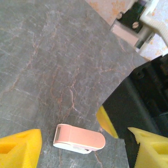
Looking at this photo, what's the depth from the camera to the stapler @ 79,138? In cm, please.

17.7 cm.

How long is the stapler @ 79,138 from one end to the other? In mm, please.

68 mm.

